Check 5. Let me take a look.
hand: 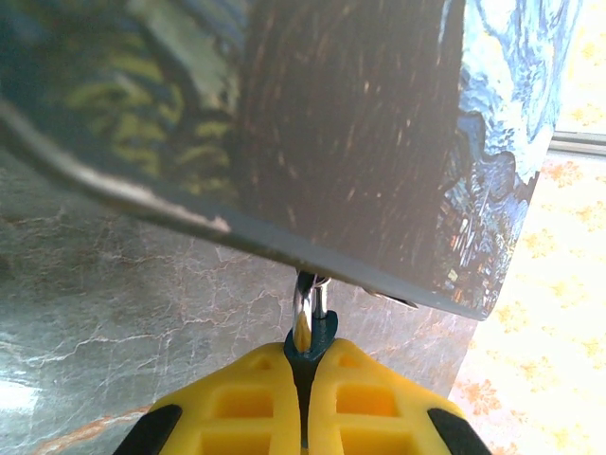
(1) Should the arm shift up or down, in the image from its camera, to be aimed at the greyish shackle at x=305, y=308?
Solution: up
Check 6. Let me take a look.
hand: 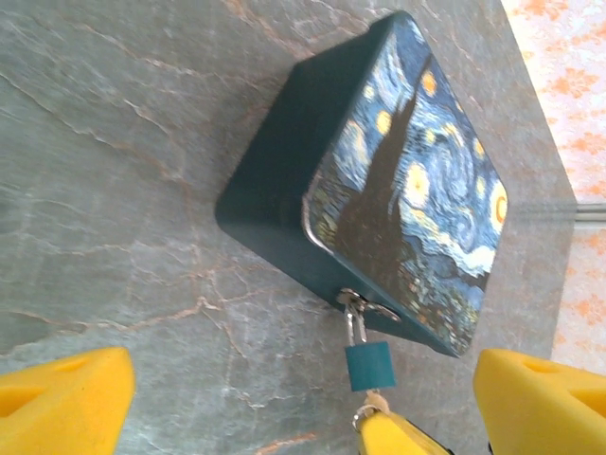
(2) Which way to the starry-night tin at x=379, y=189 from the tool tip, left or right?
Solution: right
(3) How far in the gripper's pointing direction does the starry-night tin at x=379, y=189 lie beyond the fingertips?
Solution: 9 cm
